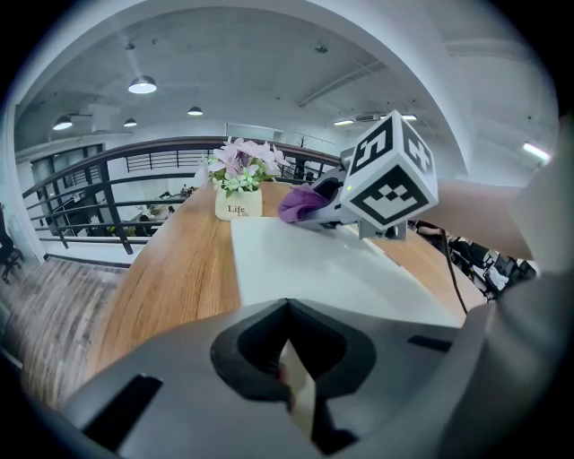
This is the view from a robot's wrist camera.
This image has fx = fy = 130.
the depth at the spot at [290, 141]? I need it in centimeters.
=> 488.9
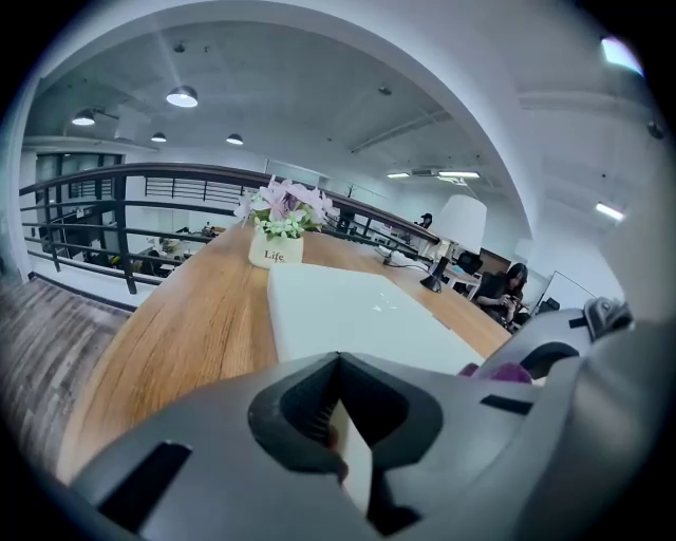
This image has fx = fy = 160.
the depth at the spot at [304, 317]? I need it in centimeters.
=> 15.1
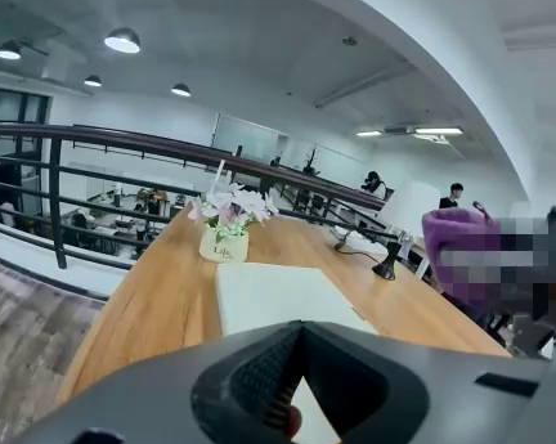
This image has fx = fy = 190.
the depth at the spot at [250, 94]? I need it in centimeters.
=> 480.7
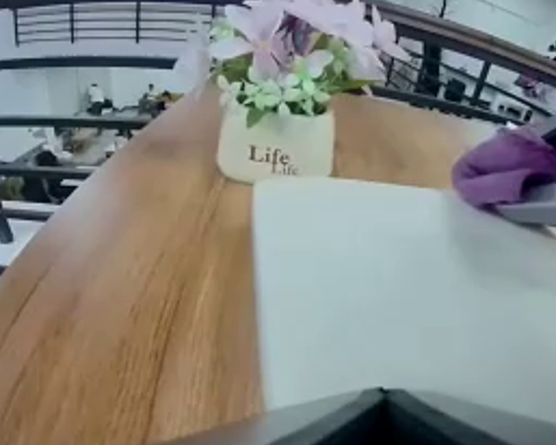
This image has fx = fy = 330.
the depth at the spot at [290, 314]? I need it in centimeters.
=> 14.4
